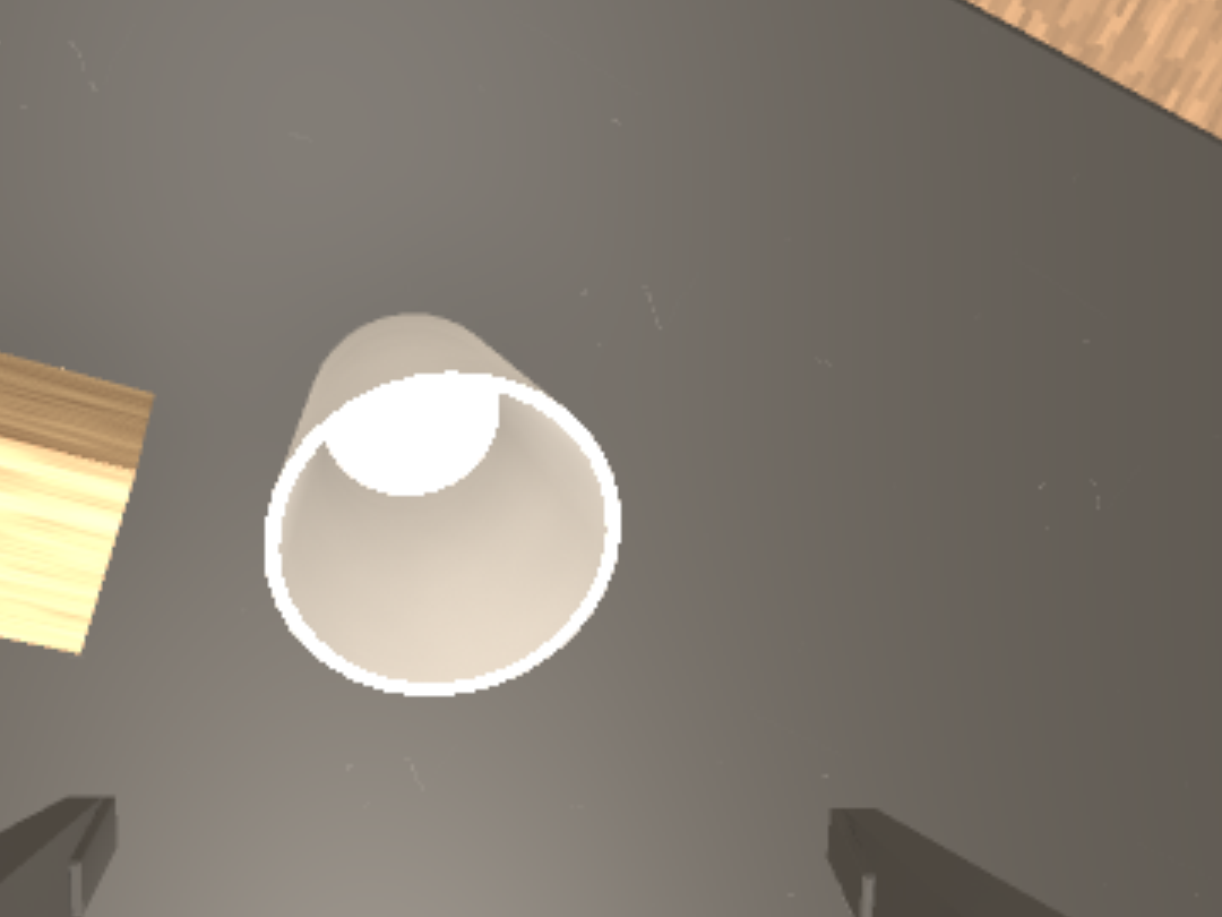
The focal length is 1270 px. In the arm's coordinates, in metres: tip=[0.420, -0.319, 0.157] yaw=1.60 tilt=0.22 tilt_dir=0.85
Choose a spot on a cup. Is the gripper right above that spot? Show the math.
Cup: at (436, 514)
Where the gripper would land: (373, 373)
Gap right in the image ≈ 0.015 m
Gap up in the image ≈ -0.037 m
Image right, in the arm's axes = (cos(yaw), sin(yaw)) = (cos(1.60), sin(1.60)) = (-0.029, 1.000)
Image up, in the arm's axes = (-sin(yaw), cos(yaw)) = (-1.000, -0.029)
Move = gap right · image right + gap up · image up = 0.015 · (-0.029, 1.000) + (-0.037) · (-1.000, -0.029) = (0.037, 0.016) m
Goal = tip + move = (0.420, -0.319) + (0.037, 0.016) = (0.457, -0.303) m
Length of the move = √(0.037² + 0.016²) = 0.040 m
Lined up (within 0.02 m)? 0.040 ≥ 0.02, so no
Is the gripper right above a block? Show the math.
Block: at (8, 497)
Where the gripper would land: (373, 373)
Gap right in the image ≈ -0.085 m
Gap up in the image ≈ -0.010 m
Image right, in the arm's axes = (cos(yaw), sin(yaw)) = (cos(1.60), sin(1.60)) = (-0.029, 1.000)
Image up, in the arm's axes = (-sin(yaw), cos(yaw)) = (-1.000, -0.029)
Move = gap right · image right + gap up · image up = -0.085 · (-0.029, 1.000) + (-0.010) · (-1.000, -0.029) = (0.012, -0.085) m
Goal = tip + move = (0.420, -0.319) + (0.012, -0.085) = (0.432, -0.404) m
Length of the move = √(0.012² + (-0.085)²) = 0.086 m
Lined up (within 0.02 m)? 0.086 ≥ 0.02, so no
